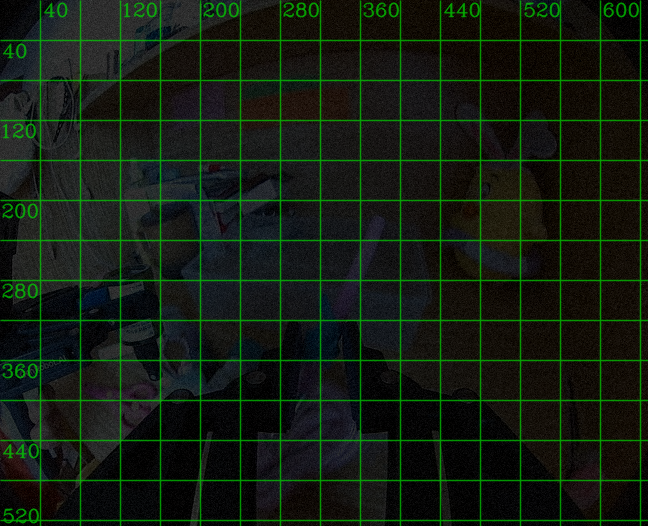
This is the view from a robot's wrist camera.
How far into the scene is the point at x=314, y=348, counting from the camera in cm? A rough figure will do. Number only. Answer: 12
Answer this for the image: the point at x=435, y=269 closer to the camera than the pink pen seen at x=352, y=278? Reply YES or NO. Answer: NO.
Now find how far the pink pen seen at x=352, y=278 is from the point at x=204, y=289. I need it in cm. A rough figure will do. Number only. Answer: 19
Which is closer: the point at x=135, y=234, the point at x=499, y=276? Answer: point at x=499, y=276
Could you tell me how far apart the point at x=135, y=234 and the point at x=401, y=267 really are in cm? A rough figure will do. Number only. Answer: 47
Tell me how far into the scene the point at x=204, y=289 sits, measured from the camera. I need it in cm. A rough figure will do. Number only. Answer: 26
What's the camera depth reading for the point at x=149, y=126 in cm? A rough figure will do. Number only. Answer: 43
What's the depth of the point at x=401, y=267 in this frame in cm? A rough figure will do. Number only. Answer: 35
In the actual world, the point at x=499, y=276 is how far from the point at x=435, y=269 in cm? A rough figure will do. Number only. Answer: 11
